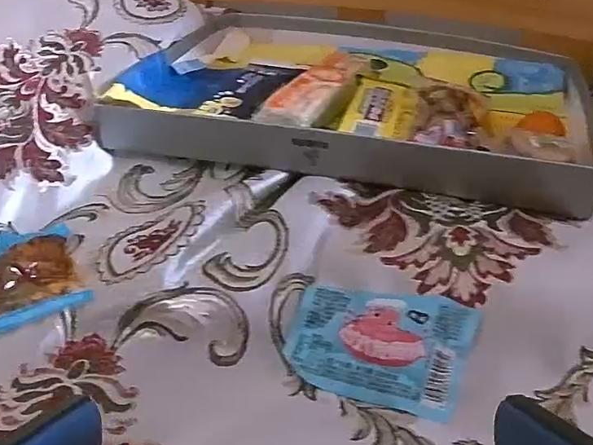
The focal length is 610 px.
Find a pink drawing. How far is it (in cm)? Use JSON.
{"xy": [374, 337], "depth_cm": 29.7}
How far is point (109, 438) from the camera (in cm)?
26.3
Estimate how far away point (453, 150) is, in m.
0.341
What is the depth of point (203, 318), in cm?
31.1
